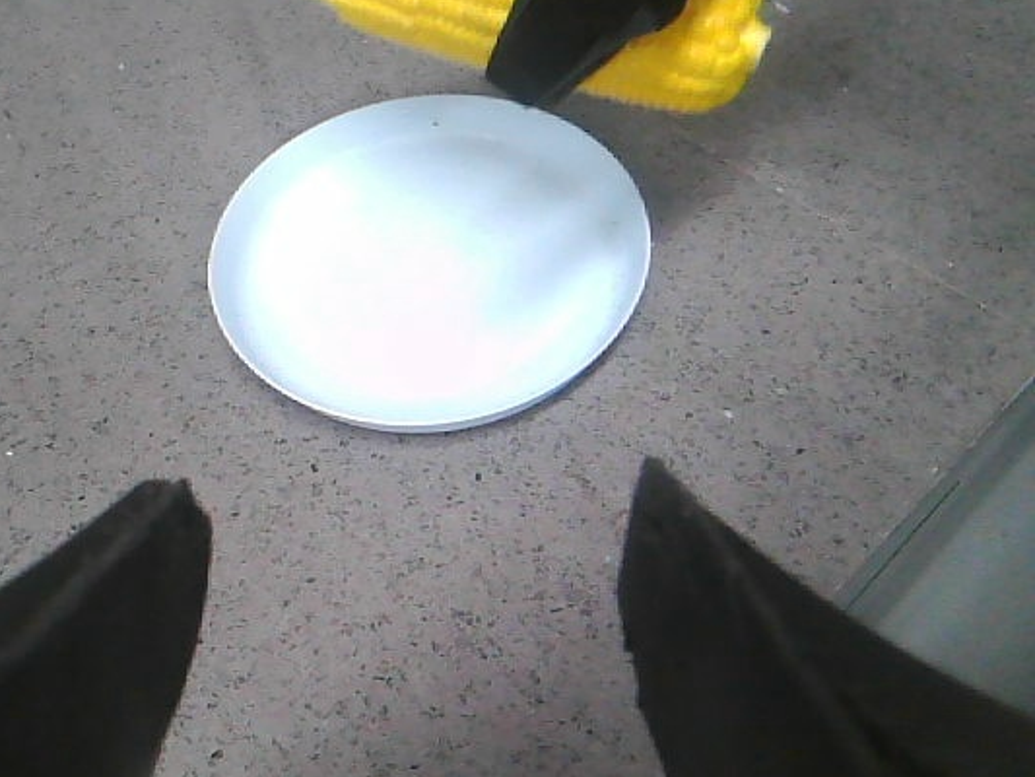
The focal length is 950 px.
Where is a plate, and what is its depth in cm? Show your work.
Pixel: (434, 259)
Edge pixels: (208, 263), (647, 263)
Size in the image = 647 - 208 = 439 px
Physical size: about 18.3 cm
Distance = focal length * physical size / size in the image = 950 * 18.3 / 439 = 39.6 cm
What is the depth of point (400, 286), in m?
0.404
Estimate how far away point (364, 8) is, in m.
0.355
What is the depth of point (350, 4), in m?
0.358
